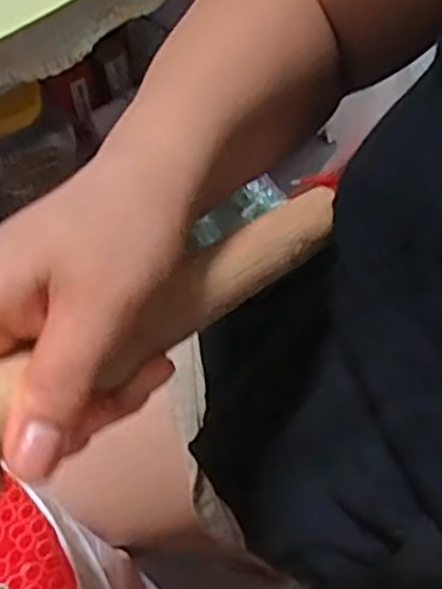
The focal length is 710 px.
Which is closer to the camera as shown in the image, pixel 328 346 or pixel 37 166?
pixel 328 346

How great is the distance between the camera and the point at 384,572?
325 mm

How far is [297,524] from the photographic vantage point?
0.358 metres

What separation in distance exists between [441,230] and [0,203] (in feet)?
2.166

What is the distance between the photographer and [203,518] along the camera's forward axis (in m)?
0.496

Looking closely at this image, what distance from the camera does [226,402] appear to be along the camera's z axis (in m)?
0.423

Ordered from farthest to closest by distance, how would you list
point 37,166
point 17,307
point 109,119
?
1. point 109,119
2. point 37,166
3. point 17,307

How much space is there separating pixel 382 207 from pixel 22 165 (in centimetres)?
60.6

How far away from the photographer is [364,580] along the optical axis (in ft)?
1.092

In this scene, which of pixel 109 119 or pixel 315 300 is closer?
pixel 315 300

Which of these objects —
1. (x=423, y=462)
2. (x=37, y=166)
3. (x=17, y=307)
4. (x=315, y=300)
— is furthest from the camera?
(x=37, y=166)

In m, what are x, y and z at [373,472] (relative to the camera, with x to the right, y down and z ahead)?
(0.072, 0.084, 0.335)

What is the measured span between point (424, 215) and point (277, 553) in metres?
0.189

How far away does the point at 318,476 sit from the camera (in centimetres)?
35.8

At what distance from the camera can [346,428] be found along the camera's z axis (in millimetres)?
350

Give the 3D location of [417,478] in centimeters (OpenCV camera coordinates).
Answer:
(8.3, 7.8, 30.0)

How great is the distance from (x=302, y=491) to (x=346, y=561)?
0.040m

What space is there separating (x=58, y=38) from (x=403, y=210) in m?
0.432

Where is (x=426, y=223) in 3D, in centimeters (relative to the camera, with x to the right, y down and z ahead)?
(8.3, -2.8, 28.5)

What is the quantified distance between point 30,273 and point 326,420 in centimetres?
19.7

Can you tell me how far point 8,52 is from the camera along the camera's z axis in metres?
0.595

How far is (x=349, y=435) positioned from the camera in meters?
0.349

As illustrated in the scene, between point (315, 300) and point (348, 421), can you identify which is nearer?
point (348, 421)
